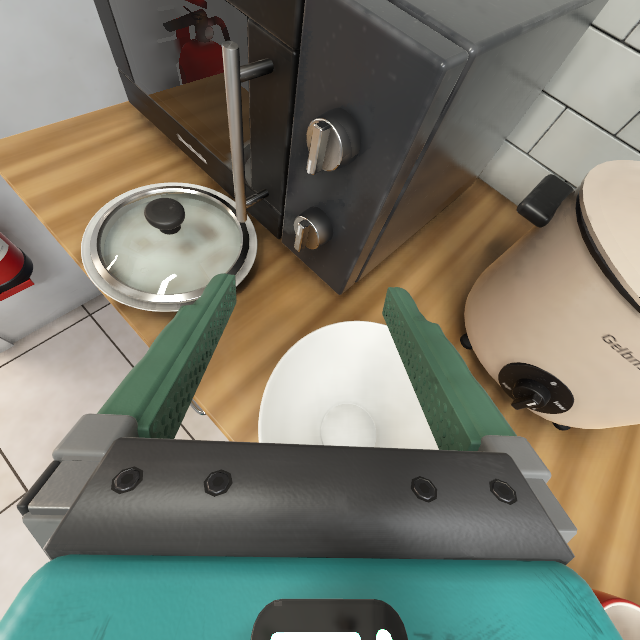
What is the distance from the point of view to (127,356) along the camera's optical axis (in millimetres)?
1189

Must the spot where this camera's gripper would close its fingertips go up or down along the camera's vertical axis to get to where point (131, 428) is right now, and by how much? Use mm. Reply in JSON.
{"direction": "down", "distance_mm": 39}

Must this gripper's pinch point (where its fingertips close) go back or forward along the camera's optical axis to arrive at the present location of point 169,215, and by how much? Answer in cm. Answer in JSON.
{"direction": "forward", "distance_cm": 16.4}

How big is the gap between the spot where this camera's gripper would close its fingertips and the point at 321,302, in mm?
233

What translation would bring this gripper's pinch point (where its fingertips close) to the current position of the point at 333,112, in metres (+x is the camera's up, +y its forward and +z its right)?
(0.137, 0.056, 0.014)

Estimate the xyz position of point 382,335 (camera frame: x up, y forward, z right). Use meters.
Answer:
(-0.015, 0.306, 0.062)

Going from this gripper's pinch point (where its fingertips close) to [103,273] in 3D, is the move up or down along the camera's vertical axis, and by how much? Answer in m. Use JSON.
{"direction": "up", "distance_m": 0.037}

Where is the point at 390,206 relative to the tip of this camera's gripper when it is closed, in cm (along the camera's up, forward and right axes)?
(8.9, 10.9, 6.8)

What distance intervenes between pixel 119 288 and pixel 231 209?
169 mm

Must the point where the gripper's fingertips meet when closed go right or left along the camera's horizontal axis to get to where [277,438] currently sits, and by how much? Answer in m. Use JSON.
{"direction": "left", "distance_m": 0.031}

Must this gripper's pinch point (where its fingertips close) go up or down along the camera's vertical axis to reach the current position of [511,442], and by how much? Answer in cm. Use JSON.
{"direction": "down", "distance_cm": 4.5}

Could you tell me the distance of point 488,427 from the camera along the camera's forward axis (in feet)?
0.274

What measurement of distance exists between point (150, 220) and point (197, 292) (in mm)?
88

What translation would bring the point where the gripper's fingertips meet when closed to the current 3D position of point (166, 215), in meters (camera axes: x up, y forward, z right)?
(0.099, 0.163, -0.161)

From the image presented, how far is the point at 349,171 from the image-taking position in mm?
259

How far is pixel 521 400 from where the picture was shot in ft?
1.082

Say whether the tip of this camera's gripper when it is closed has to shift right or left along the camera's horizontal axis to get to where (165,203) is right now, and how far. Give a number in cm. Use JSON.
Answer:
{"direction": "left", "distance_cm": 16.6}

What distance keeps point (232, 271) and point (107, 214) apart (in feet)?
0.549

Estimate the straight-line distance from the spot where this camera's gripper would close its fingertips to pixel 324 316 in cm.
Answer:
22.5

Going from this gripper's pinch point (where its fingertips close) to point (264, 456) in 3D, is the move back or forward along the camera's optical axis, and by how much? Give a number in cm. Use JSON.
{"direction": "back", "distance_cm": 10.9}
